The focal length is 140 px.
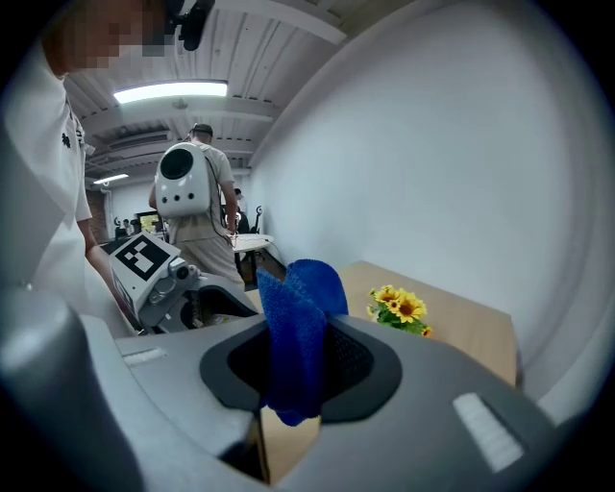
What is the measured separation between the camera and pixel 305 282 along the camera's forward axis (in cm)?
10.3

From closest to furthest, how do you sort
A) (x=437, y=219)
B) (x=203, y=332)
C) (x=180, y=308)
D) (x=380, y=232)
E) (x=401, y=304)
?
1. (x=203, y=332)
2. (x=180, y=308)
3. (x=401, y=304)
4. (x=437, y=219)
5. (x=380, y=232)

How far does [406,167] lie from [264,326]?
92.2cm

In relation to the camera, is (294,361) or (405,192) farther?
(405,192)

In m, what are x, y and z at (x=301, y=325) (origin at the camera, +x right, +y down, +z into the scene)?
(-0.004, 0.050, 0.079)

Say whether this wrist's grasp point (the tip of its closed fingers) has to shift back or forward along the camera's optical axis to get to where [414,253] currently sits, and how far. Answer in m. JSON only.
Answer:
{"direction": "forward", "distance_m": 0.575}

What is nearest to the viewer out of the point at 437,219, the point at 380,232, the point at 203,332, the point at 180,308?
the point at 203,332

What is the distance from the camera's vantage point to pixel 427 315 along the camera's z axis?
1.376 ft

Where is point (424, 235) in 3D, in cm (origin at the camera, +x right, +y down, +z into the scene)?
(59.6, -2.9, 62.6)

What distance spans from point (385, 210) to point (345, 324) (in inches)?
35.28

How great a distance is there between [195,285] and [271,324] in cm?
16.3

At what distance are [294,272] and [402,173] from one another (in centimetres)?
88.2

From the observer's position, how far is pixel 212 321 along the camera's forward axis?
0.170 meters

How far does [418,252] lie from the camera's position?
0.660 metres

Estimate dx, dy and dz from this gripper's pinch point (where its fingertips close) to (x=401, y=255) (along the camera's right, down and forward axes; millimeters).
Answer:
(549, 26, 648)

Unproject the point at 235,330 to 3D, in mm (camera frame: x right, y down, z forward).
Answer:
(-40, 49, 69)

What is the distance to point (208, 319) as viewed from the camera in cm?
17.1

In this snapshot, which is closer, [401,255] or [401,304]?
[401,304]

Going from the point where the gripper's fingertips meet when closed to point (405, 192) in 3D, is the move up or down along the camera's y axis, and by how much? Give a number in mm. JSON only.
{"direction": "up", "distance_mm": 321}

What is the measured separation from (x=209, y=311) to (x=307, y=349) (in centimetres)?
18.2

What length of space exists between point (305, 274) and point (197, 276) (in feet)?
0.574

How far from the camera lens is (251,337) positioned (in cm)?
6.6

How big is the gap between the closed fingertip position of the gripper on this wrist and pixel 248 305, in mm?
121

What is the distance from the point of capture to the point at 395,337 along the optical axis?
0.197ft

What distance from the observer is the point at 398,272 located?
30.63 inches

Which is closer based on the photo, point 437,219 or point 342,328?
point 342,328

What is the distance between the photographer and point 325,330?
8.5 cm
